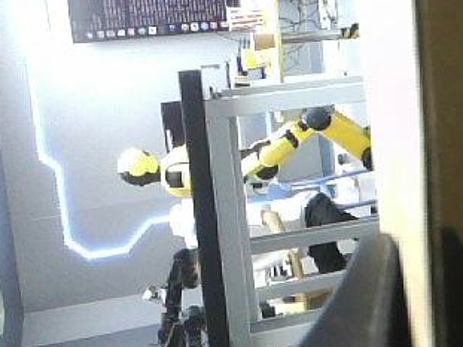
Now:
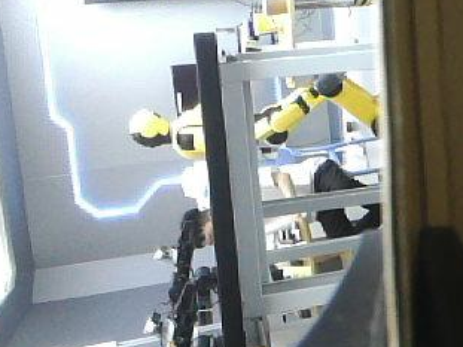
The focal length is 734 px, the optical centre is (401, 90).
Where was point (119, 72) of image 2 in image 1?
[108, 111]
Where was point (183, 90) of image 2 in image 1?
[173, 127]
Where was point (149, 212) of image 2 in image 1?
[138, 252]
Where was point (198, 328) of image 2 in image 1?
out of view
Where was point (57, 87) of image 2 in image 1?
[45, 127]
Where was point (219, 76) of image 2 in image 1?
[204, 113]
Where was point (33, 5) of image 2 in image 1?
[21, 46]
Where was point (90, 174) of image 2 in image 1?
[79, 215]
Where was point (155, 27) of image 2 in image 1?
[144, 65]
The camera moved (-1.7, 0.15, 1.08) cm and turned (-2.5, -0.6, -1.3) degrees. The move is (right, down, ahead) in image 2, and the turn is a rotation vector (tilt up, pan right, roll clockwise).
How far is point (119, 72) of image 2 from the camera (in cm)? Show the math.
Same point in image 1: (108, 111)
Lens distortion: small
With the camera's turn undone = (108, 111) rotated by (2.5, 0.6, 1.3) degrees = (117, 72)
Shift in x = 117 − 119 = -2 px, too small to triangulate
Depth ≈ 540.0 cm
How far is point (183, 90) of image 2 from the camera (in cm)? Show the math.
Same point in image 1: (173, 127)
Lens distortion: small
With the camera's turn undone = (173, 127) rotated by (2.5, 0.6, 1.3) degrees = (181, 90)
Shift in x = 181 − 183 = -2 px, too small to triangulate
Depth ≈ 467.9 cm
